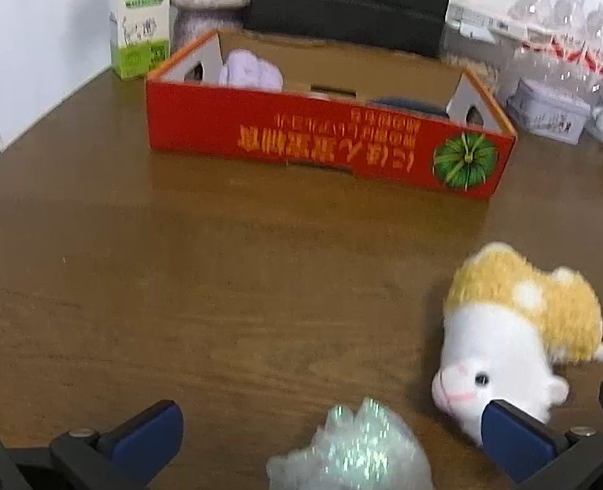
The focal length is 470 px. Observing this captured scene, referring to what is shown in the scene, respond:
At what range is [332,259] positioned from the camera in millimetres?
322

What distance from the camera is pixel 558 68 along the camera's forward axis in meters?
0.622

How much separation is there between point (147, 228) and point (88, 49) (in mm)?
589

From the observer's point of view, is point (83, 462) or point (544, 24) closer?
point (83, 462)

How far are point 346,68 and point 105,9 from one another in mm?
446

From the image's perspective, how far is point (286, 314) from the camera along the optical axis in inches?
10.88

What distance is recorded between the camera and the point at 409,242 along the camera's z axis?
34.9 cm

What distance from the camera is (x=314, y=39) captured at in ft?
1.953

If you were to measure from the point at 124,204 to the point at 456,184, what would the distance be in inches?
11.23

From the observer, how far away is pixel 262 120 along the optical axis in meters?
0.392

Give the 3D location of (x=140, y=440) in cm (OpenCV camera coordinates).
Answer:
(-4.1, 4.7, 10.4)

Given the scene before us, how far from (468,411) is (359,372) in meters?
0.071

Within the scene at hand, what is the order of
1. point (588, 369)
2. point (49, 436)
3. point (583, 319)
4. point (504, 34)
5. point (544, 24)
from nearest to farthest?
point (49, 436), point (583, 319), point (588, 369), point (504, 34), point (544, 24)

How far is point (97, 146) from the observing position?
1.397 feet

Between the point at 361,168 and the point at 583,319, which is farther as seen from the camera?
the point at 361,168

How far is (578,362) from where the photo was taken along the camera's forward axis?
242mm

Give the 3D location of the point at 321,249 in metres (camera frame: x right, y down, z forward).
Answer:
(0.014, 0.003, 0.330)

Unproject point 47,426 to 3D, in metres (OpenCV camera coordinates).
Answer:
(-0.129, 0.087, 0.198)

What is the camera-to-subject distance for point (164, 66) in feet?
1.342

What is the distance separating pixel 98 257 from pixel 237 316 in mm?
110

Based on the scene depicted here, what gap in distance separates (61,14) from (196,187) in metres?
0.591

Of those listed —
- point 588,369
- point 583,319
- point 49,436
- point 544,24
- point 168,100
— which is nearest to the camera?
point 49,436

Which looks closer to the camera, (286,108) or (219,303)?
(219,303)
